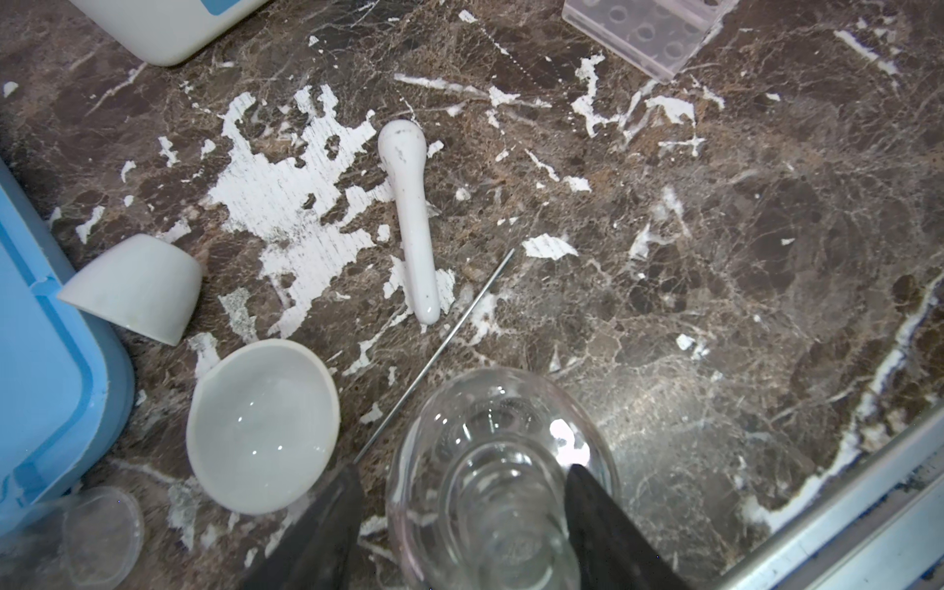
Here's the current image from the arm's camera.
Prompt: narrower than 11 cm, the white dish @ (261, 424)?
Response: yes

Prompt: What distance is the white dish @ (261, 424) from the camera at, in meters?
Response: around 0.146 m

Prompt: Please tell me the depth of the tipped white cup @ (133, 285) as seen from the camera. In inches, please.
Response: around 5.5 in

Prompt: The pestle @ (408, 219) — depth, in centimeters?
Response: around 16.3 cm

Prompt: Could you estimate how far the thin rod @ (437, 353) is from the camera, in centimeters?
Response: around 16.1 cm

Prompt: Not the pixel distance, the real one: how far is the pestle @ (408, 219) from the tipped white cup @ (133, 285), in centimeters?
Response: around 11.9 cm

